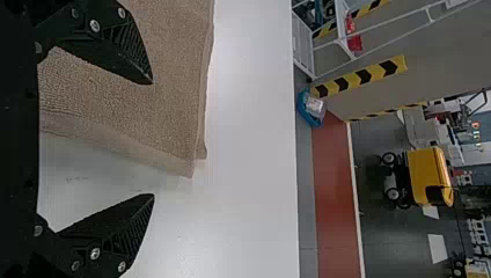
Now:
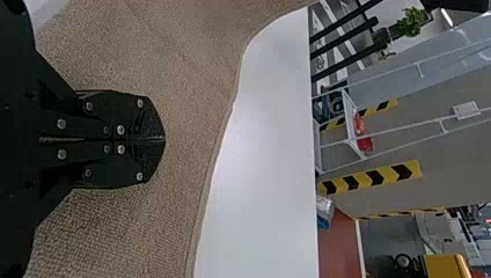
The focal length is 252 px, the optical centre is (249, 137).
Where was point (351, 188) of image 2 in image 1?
[341, 89]
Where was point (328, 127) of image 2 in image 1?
[320, 34]
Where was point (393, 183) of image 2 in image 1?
[379, 80]
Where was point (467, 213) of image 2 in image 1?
[456, 120]
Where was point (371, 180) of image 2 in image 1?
[359, 78]
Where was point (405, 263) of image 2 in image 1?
[390, 159]
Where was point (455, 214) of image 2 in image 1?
[444, 121]
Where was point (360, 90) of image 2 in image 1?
out of view
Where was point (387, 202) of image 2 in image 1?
[375, 100]
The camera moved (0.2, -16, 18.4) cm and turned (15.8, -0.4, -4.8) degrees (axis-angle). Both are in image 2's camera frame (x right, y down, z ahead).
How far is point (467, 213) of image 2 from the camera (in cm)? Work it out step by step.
In image 1: (456, 120)
Lens distortion: small
Corrected for the turn = (456, 120) rotated by (-15.8, 0.4, 4.8) degrees = (463, 209)
Disparity in x = 463 - 467 = -4 px, too small to triangulate
Estimated depth ≈ 886.8 cm
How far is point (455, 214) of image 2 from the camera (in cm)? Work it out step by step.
In image 1: (444, 121)
Lens distortion: small
Corrected for the turn = (444, 121) rotated by (-15.8, 0.4, 4.8) degrees = (450, 209)
Disparity in x = 450 - 455 = -5 px, too small to triangulate
Estimated depth ≈ 720.5 cm
